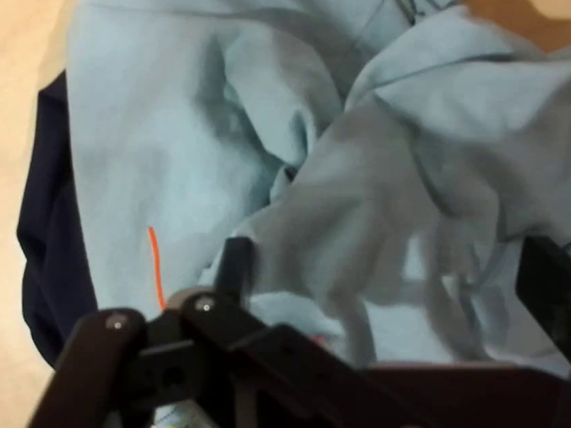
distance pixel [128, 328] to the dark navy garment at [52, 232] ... 15.5 centimeters
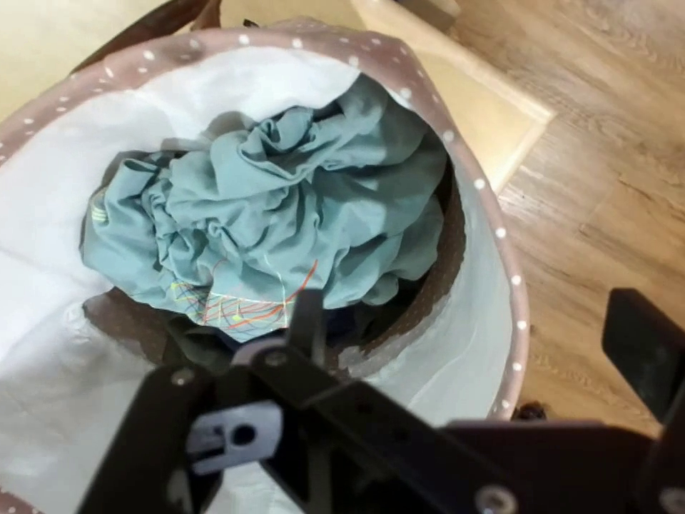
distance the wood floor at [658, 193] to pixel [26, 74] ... 125.9 centimeters
